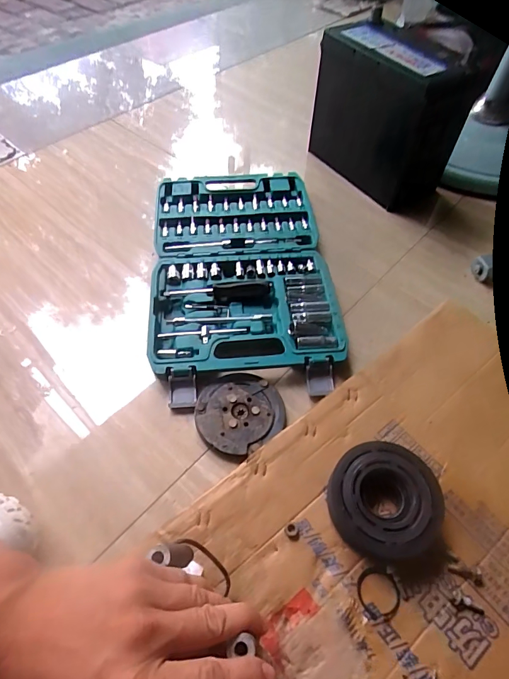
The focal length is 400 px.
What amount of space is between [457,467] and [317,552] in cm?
17.5

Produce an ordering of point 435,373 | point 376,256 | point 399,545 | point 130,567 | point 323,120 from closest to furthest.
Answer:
1. point 130,567
2. point 399,545
3. point 435,373
4. point 376,256
5. point 323,120

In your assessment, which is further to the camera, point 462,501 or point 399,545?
point 462,501

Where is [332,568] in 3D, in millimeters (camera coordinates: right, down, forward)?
(73, 213, 377)

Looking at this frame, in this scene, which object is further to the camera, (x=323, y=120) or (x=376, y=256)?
(x=323, y=120)

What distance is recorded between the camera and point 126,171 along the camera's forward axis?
2.503 feet

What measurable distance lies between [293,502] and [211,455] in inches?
3.95

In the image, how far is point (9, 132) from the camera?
802 mm

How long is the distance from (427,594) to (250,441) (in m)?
0.21

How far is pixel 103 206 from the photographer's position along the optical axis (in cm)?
70.4

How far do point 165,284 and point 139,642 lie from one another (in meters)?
0.42

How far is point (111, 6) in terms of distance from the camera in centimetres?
161.9

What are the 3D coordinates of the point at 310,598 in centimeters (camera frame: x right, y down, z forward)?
(5.1, 23.3, 36.2)

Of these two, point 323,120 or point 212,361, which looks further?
point 323,120

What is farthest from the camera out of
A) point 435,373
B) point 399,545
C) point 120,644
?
point 435,373

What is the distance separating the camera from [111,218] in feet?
2.26

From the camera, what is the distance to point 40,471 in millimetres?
436

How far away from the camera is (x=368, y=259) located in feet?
2.05

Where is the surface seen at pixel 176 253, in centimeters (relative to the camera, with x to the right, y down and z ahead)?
(-11.4, -12.6, 59.0)

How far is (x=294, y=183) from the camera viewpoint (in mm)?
704

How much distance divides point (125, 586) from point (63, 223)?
1.974ft

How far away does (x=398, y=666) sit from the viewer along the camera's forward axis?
0.33m

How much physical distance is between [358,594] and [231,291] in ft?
1.24
